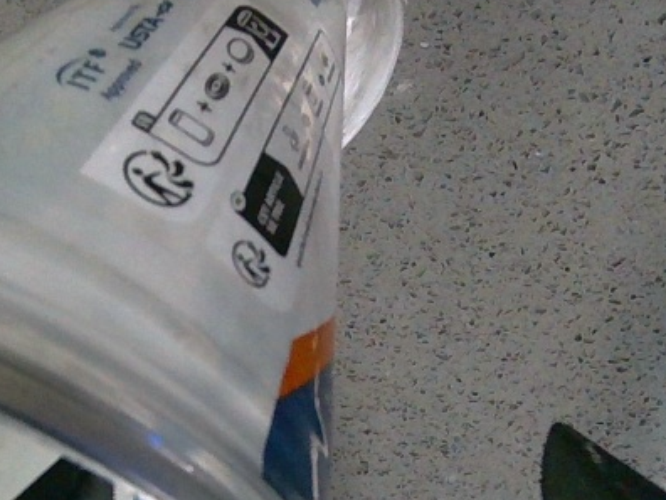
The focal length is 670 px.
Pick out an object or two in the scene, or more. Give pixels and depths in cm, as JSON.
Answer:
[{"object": "tennis can", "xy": [142, 218], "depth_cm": 7.2}]

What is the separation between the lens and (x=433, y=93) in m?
0.236

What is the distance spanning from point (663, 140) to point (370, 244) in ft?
0.330

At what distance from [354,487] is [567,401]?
4.00 inches

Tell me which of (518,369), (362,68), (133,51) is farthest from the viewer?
(518,369)

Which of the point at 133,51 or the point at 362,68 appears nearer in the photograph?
the point at 133,51

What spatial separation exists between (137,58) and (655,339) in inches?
8.96

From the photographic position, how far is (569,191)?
241mm

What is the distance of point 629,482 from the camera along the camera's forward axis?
0.289 ft

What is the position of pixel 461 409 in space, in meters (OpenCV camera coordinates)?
(0.053, 0.066, 0.281)

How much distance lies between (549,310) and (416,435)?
0.078 metres

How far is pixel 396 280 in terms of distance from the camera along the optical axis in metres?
0.263

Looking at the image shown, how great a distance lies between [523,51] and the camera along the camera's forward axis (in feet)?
0.745

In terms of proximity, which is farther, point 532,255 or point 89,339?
point 532,255

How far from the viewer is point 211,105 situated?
9.0 cm

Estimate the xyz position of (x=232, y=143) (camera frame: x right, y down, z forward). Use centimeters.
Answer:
(-1.3, -1.4, 8.8)

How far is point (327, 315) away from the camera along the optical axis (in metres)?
0.091

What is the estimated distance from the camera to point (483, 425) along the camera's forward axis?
11.09 inches
